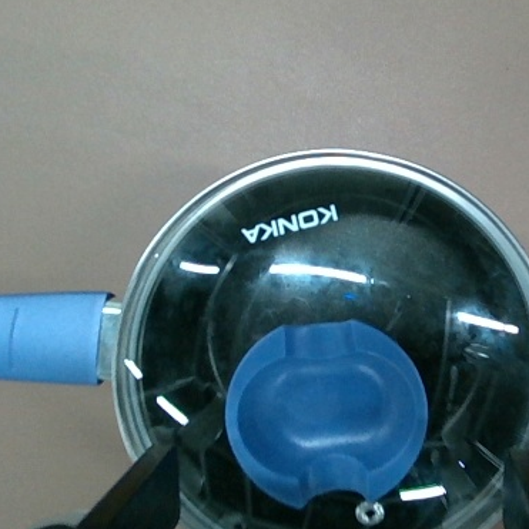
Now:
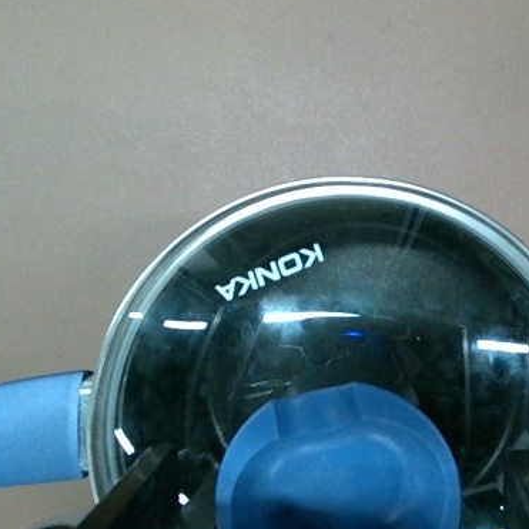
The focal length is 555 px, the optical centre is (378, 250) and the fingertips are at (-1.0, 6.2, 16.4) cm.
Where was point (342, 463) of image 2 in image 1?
[333, 386]
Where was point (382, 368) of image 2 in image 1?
[371, 316]
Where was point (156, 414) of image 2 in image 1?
[176, 331]
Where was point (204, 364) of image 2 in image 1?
[218, 295]
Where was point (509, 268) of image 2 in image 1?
[493, 250]
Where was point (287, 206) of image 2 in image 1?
[312, 169]
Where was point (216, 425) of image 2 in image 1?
[214, 365]
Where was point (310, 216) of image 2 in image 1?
[329, 180]
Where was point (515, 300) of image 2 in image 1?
[493, 277]
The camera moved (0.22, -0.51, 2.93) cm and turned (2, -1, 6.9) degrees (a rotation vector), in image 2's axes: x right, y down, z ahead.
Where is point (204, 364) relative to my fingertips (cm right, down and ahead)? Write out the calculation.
Match in image 1: (218, 295)
Lens distortion: small
Without the rotation = (218, 295) rotated by (-2, 1, -6.9) degrees = (236, 333)
Disparity in x = 236 − 204 = 32 px
Pixels from centre = 236 − 378 = -142 px
Depth = (focal length × move right − pixels from centre × move ahead) ÷ disparity = (555 × 0.22 − (-142) × 2.93) ÷ 32 = (122.1 − (-416.06)) ÷ 32 = 538.16 ÷ 32 = 16.8 cm
Right of the camera = (x − centre x) × depth ÷ focal length = (204 − 378) × 16.8 ÷ 555 = -5.3 cm
Down from the camera = (y − centre y) × depth ÷ focal length = (364 − 250) × 16.8 ÷ 555 = 3.5 cm
Offset = (right, down, depth) − fingertips = (-5.3, 3.5, 16.8) − (-1.0, 6.2, 16.4) = (-4.3, -2.7, 0.4) cm
Between the fingers? no
